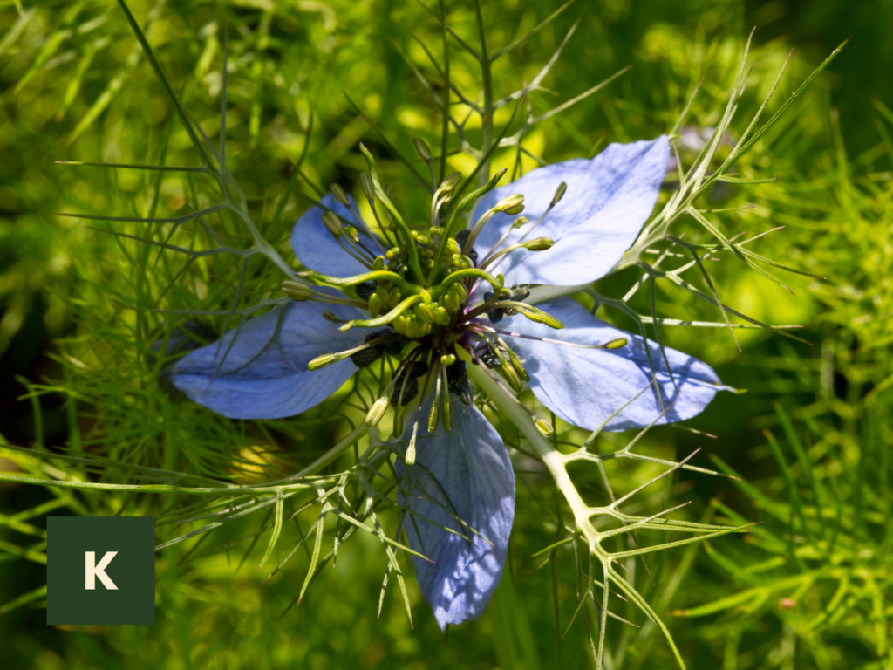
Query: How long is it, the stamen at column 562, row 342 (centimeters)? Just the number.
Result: 1.2
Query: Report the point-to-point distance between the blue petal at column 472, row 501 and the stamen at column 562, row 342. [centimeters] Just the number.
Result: 1.5
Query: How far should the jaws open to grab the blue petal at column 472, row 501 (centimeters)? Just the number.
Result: 0.9
